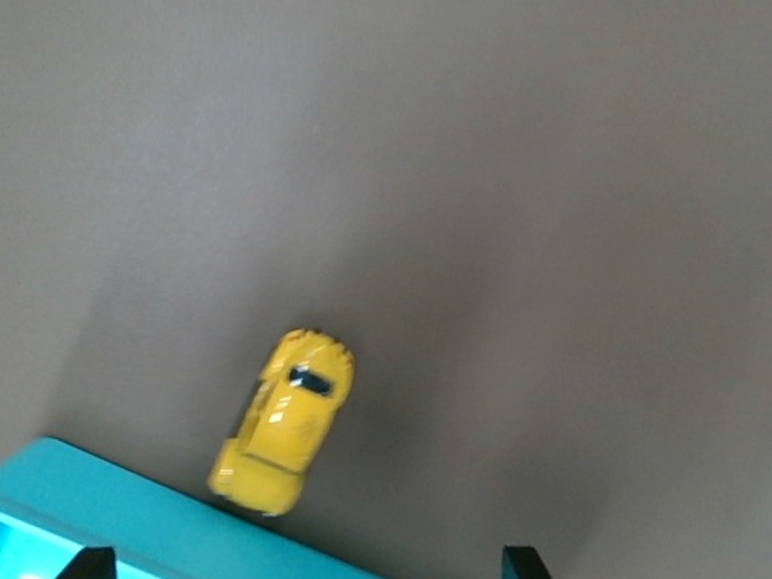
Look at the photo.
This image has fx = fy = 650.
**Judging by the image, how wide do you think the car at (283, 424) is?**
Something like 4.5 cm.

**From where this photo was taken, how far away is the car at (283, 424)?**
Around 33.8 cm.

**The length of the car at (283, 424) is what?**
I'd say 10.5 cm.

